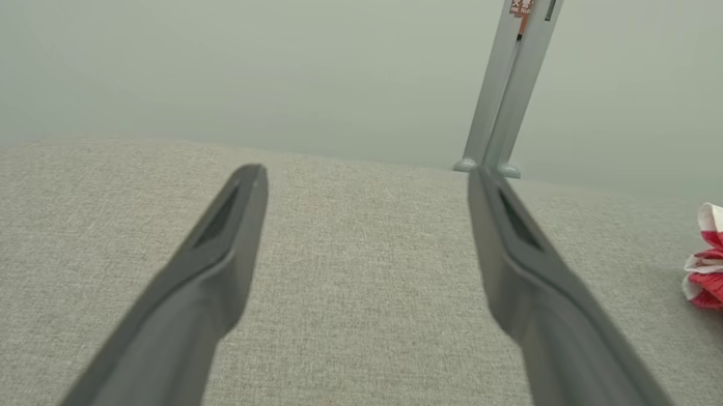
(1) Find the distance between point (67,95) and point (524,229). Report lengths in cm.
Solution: I'd say 81 centimetres.
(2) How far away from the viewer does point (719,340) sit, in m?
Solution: About 0.32 metres.
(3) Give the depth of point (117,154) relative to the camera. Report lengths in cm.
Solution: Approximately 42 centimetres.
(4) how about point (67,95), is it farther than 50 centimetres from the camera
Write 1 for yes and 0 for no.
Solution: 1
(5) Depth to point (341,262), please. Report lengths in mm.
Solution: Approximately 325 millimetres.
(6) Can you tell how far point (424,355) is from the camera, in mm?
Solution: The camera is 273 millimetres from point (424,355).
